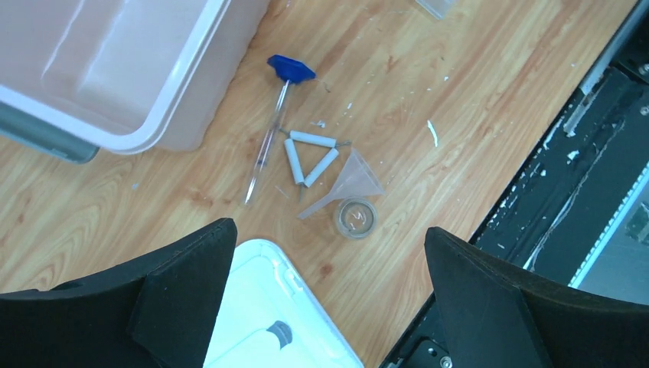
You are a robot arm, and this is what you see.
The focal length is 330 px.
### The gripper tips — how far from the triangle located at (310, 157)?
0.253 metres.

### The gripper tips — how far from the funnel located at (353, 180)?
0.237 metres.

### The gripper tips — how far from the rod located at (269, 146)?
0.265 metres.

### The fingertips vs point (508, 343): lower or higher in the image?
Higher.

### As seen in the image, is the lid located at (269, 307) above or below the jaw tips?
Below.

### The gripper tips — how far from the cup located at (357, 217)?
0.241 metres.

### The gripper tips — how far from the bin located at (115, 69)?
0.392 metres.

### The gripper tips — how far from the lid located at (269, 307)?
0.265 metres.

